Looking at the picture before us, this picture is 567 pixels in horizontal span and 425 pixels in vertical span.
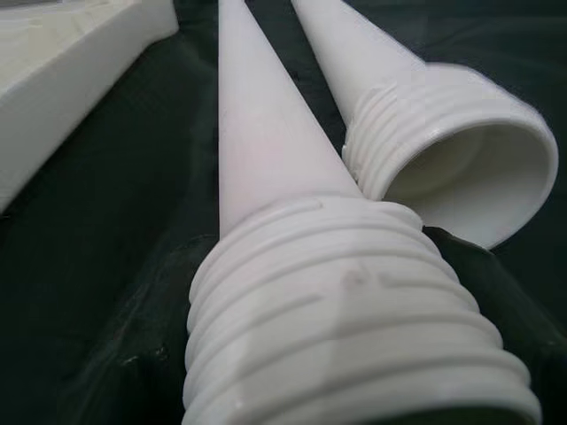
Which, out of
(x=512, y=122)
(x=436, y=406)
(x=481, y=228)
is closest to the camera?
(x=436, y=406)

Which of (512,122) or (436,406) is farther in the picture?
(512,122)

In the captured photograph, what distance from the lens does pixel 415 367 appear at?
0.049 m

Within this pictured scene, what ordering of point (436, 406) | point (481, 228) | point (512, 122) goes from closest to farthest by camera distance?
1. point (436, 406)
2. point (512, 122)
3. point (481, 228)

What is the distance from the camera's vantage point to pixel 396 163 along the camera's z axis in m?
0.079

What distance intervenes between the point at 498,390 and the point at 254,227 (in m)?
0.044

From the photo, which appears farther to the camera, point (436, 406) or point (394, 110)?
point (394, 110)

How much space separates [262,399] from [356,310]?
0.059ft

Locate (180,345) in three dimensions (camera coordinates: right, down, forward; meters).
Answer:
(-0.018, 0.024, 0.061)

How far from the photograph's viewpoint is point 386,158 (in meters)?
0.081

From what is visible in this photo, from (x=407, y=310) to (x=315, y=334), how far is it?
1.5cm

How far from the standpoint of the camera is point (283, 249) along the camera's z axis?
60 mm

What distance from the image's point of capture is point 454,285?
0.205ft

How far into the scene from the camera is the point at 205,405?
0.177 ft

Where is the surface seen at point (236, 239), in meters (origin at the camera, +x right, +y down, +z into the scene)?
(-0.008, 0.006, 0.064)

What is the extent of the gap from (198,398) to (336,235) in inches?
1.33

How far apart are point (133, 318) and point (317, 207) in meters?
0.037

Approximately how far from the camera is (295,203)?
0.214 ft

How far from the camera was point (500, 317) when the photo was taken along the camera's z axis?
6.4cm

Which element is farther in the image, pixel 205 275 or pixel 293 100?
pixel 293 100

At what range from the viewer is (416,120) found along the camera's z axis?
0.255 ft

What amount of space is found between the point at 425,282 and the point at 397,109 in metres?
0.043

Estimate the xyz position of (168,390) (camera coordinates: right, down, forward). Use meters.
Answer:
(-0.019, 0.031, 0.061)
